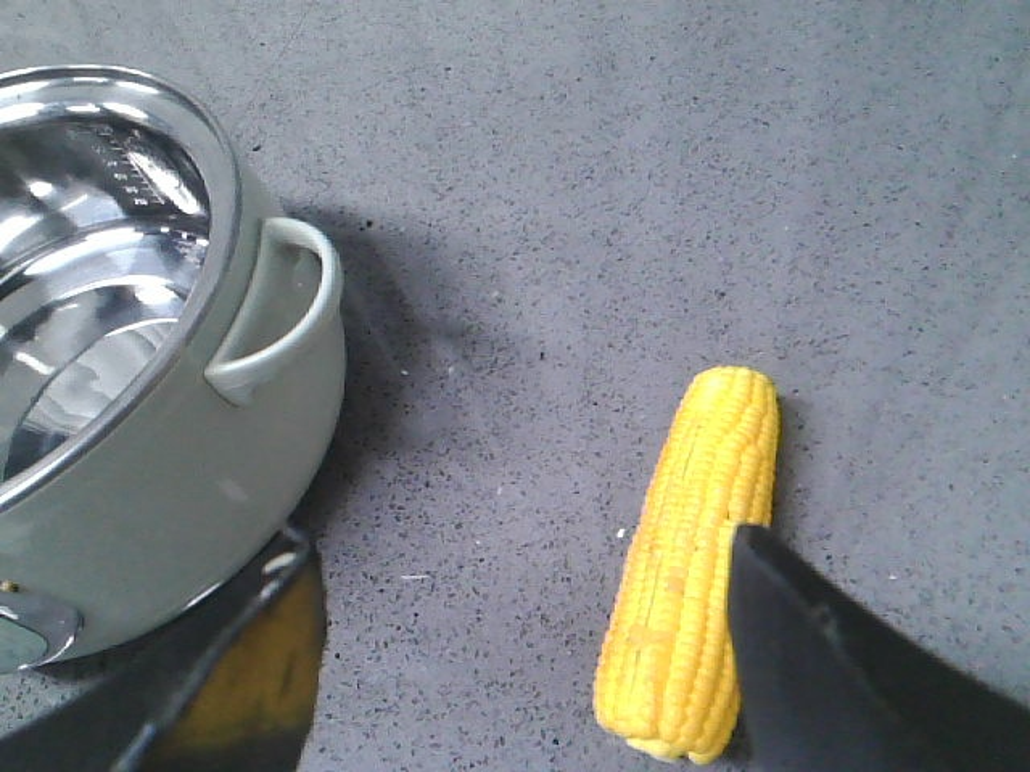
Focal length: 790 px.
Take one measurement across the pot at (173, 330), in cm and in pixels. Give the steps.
Actual size ~ 22.6 cm
Edges: (172, 87), (172, 616)
Size in the image = 616 - 87 = 529 px
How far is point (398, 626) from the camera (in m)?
0.343
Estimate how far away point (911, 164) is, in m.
0.434
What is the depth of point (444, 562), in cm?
35.5
